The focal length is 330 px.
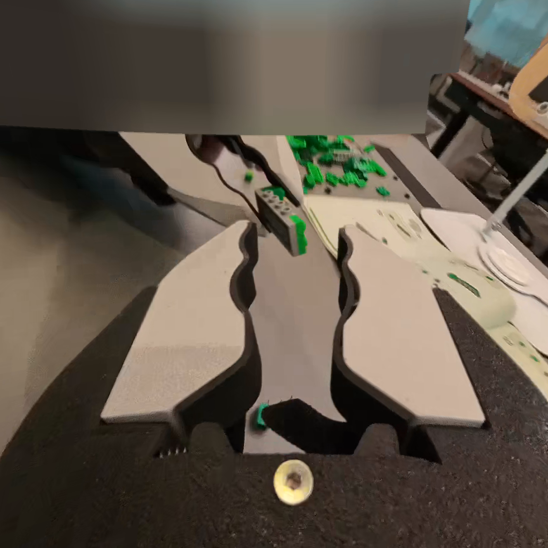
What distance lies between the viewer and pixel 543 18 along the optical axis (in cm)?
328.7

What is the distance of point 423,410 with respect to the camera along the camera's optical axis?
63mm

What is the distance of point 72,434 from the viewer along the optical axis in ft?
0.209

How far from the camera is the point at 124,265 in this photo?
21.8 cm

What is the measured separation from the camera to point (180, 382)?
7.1 cm

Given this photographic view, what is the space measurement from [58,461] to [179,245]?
19.5 centimetres

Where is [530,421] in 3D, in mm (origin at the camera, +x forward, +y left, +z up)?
(60, -47, -27)

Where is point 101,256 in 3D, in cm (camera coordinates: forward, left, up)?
(21.6, 10.7, 1.2)

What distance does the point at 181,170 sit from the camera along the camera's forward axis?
17.0 centimetres

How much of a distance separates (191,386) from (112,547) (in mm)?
26

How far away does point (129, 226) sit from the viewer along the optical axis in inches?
9.44

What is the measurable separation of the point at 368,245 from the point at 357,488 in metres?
0.074

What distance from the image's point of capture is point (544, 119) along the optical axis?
1.091 feet

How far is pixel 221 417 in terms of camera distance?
0.240ft

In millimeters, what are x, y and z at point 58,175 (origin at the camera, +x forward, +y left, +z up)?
(249, 156, 74)
